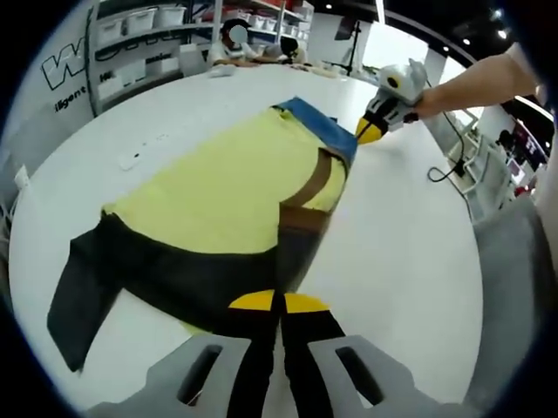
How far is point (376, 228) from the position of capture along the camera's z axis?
7.21 inches

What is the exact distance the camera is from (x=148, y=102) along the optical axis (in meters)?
0.405

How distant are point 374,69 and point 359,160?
4.052 metres

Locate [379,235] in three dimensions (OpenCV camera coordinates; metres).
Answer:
(0.104, 0.029, 0.178)

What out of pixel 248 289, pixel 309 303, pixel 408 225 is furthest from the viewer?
pixel 408 225

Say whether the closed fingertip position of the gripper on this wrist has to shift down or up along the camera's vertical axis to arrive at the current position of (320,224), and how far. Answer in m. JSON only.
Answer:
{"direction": "up", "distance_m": 0.037}

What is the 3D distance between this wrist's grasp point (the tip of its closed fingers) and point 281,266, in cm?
1.2

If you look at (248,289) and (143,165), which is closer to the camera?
(248,289)

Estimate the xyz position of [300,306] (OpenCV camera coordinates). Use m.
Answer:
(0.009, 0.050, 0.085)

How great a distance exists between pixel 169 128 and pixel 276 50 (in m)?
2.329

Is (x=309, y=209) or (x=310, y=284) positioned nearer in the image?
(x=310, y=284)

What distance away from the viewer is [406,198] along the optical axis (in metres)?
0.229

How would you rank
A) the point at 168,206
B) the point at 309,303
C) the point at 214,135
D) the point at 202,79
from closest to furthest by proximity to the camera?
the point at 309,303
the point at 168,206
the point at 214,135
the point at 202,79

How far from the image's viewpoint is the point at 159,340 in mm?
86

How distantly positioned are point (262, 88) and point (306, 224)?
1.784ft

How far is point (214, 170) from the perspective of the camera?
203 mm

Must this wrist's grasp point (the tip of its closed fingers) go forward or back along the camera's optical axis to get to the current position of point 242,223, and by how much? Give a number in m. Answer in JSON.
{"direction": "forward", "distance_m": 0.039}

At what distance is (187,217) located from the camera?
6.14 inches

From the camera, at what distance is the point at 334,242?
0.542 ft

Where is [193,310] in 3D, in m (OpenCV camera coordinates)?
(-0.063, 0.071, 0.104)

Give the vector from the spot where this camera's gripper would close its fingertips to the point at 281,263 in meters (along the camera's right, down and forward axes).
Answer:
(0.001, -0.010, 0.010)

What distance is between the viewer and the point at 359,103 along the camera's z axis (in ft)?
1.866

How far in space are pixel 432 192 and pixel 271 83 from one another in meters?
0.631

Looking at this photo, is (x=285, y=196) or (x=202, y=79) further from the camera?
(x=202, y=79)

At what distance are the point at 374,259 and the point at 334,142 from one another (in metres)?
0.196

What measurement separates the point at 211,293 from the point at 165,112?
428mm

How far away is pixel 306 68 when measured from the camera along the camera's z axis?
1116 mm
